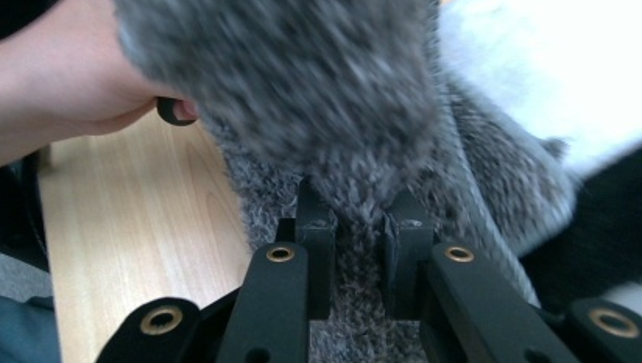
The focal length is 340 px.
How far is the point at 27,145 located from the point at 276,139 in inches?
6.57

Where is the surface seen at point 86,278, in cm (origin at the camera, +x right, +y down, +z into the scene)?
(-16.2, 6.7, 23.3)

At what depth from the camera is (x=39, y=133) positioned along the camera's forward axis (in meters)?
0.16

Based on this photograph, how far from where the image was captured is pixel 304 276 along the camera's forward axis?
64 millimetres

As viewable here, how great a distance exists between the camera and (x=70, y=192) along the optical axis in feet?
0.88

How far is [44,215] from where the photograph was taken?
0.26 meters

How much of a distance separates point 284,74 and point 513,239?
13.3 cm

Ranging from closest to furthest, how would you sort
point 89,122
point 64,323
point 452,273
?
point 452,273 → point 89,122 → point 64,323

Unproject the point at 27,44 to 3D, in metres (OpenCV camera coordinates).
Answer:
(-0.115, -0.054, 0.132)

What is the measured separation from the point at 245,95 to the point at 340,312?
61mm

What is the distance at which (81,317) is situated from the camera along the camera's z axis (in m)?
0.22

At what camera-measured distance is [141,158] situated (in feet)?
0.88

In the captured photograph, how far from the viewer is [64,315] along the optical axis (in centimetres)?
22.5

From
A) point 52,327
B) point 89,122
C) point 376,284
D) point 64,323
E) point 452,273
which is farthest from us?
point 52,327

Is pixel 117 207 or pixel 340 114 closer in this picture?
pixel 340 114

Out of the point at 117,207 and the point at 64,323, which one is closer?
the point at 64,323

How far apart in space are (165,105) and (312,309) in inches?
5.69

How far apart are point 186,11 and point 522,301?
0.08 metres

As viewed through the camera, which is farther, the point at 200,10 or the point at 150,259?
the point at 150,259

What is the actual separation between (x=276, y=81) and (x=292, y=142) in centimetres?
1.4

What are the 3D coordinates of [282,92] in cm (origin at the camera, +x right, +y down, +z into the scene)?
(-0.8, -1.9, 7.4)

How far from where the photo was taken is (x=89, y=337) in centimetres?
21.5

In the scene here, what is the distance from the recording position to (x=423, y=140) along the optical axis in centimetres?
8.3
